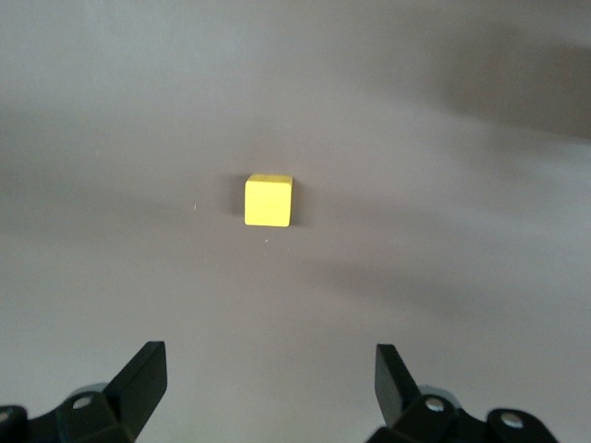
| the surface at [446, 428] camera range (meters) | 0.095 |
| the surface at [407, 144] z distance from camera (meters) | 0.409 |
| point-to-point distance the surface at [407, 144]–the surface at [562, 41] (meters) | 0.186 |
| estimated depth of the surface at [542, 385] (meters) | 0.510 |
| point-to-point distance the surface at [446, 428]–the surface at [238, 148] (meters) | 0.367 |
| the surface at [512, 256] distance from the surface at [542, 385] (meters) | 0.217 |
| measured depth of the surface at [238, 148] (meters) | 0.415 |
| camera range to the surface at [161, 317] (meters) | 0.488 |
